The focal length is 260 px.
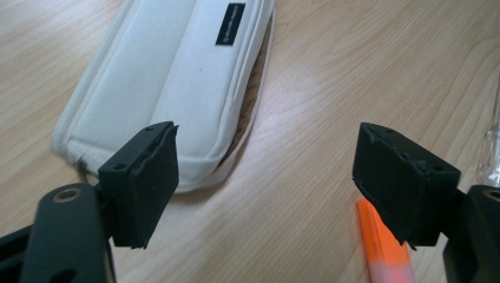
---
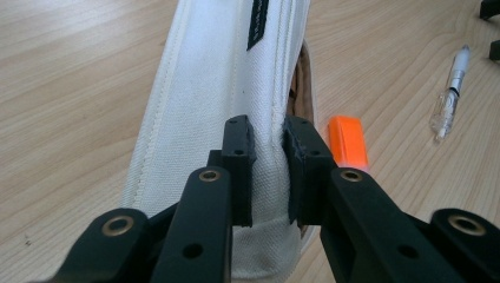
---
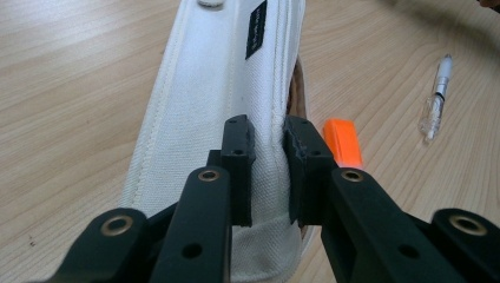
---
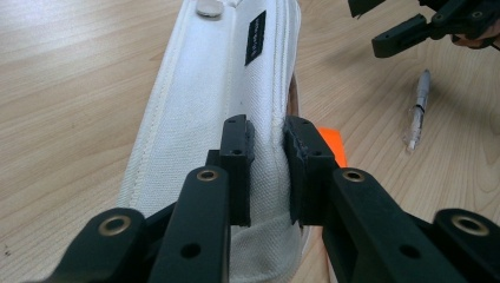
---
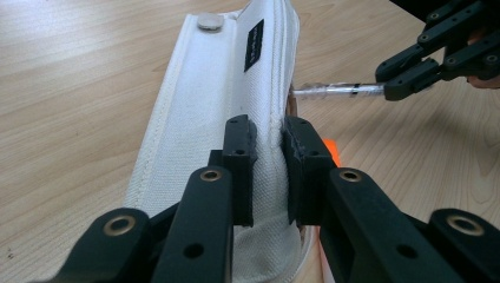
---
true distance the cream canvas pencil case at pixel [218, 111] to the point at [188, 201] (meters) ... 0.141
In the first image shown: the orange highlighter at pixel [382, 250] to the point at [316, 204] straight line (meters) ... 0.047
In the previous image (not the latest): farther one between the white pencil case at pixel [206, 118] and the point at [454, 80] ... point at [454, 80]
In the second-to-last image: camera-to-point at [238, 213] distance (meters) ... 0.086
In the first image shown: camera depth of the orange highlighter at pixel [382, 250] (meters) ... 0.156
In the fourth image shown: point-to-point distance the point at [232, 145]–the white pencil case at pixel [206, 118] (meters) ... 0.104
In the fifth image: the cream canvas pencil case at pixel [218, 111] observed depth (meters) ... 0.201
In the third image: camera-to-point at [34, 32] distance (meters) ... 0.207
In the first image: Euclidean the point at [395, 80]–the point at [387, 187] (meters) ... 0.170
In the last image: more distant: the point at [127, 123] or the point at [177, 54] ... point at [177, 54]
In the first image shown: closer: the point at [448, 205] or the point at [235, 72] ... point at [448, 205]
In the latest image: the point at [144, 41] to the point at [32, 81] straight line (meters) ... 0.099
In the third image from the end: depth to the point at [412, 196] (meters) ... 0.198
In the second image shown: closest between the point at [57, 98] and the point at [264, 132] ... point at [264, 132]
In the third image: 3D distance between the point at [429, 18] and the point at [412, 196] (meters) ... 0.287
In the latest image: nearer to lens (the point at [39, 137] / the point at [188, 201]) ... point at [188, 201]
